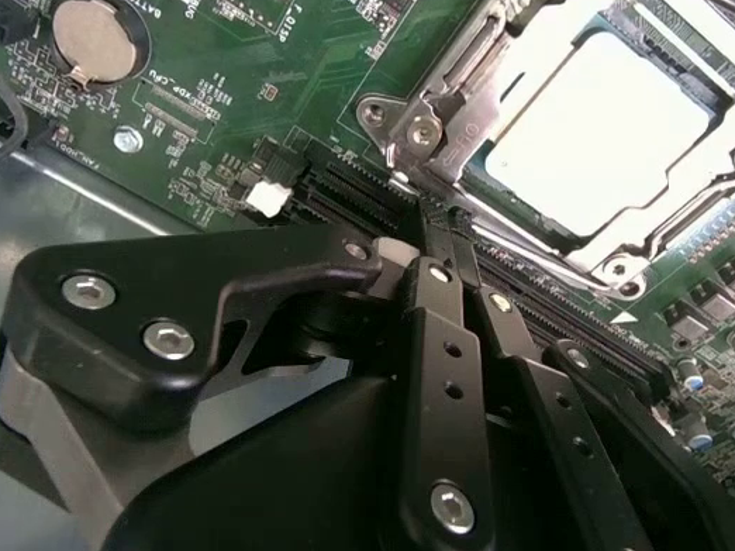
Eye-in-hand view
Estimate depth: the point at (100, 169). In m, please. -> 0.164 meters.
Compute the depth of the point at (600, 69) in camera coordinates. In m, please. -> 0.123 meters.
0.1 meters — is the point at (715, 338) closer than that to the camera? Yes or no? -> No.
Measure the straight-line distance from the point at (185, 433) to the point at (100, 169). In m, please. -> 0.117 meters.
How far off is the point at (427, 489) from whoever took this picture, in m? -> 0.064 meters.
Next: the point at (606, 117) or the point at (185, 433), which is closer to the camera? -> The point at (185, 433).
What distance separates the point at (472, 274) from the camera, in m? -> 0.131 meters.
